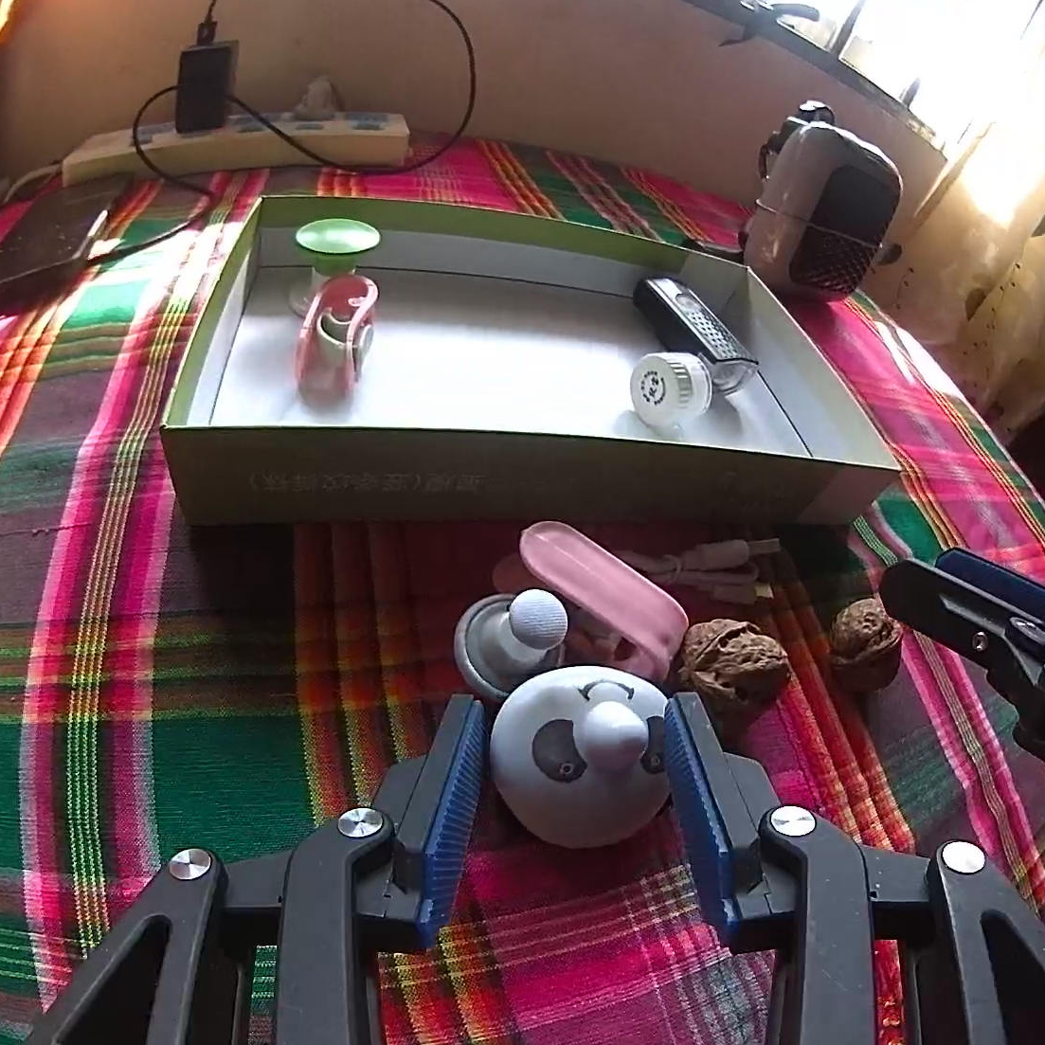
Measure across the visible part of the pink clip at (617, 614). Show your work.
Real size ≈ 4.5 cm
Edges: (519, 545), (675, 654)
Size in pixels = sqrt((675 - 519)^2 + (654 - 545)^2) = 190 px
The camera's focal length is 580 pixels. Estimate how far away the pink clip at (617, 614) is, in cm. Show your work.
Distance from the camera = focal length * real size / size in pixels = 580 * 4.5 / 190 = 13.7 cm
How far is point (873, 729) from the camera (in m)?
0.165
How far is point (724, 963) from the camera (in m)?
0.111
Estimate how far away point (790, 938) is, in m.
0.061
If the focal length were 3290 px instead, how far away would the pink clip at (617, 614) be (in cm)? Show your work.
Distance from the camera = focal length * real size / size in pixels = 3290 * 4.5 / 190 = 77.9 cm
